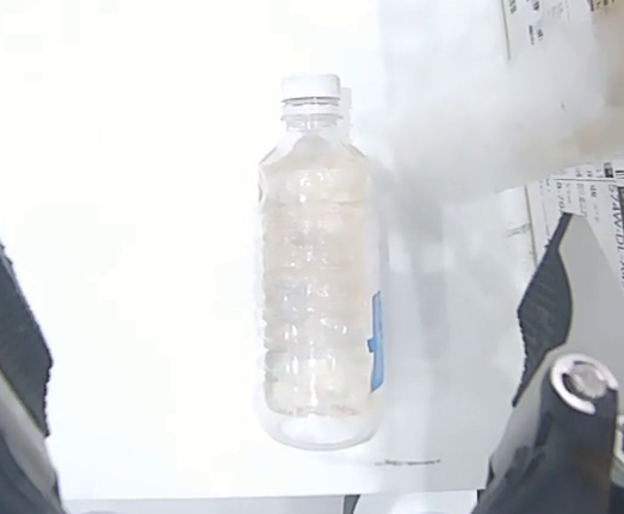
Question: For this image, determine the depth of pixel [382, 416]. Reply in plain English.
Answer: About 342 mm from the camera.

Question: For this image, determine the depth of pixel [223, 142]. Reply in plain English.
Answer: About 317 mm from the camera.

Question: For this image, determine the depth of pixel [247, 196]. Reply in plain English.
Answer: About 322 mm from the camera.

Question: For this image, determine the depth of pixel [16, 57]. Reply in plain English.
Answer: About 310 mm from the camera.

